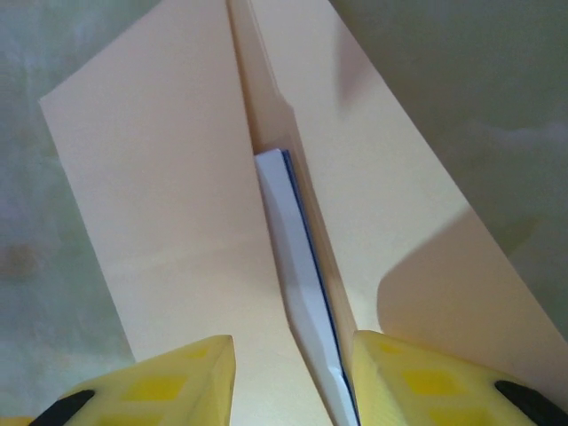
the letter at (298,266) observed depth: 4 inches
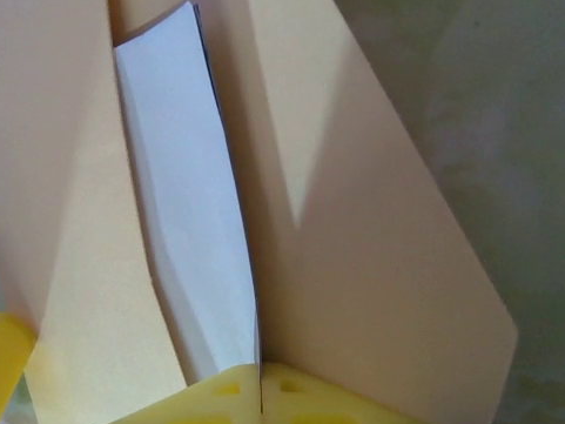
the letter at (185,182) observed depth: 4 inches
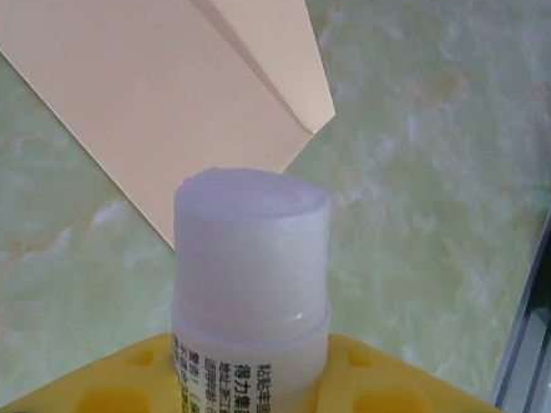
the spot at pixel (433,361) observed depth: 12 inches
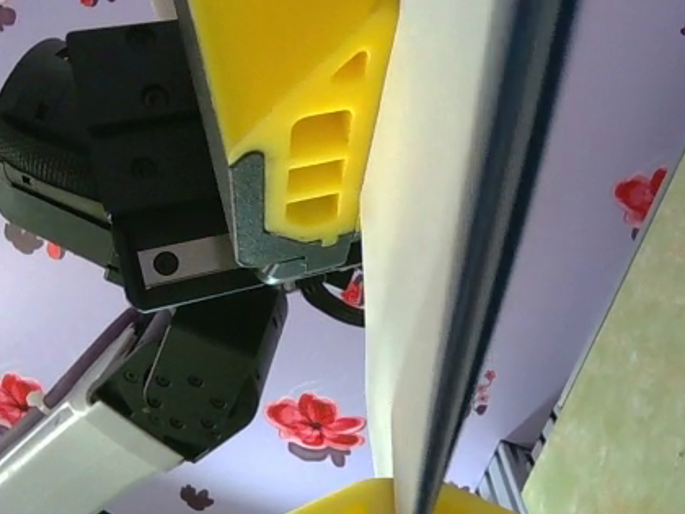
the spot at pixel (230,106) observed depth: 4 inches
